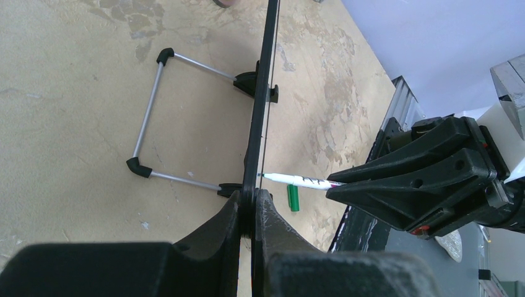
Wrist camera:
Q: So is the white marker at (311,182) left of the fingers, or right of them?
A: right
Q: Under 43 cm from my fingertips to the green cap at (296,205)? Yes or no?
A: yes
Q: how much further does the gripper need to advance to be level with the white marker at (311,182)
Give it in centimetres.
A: about 7.1 cm
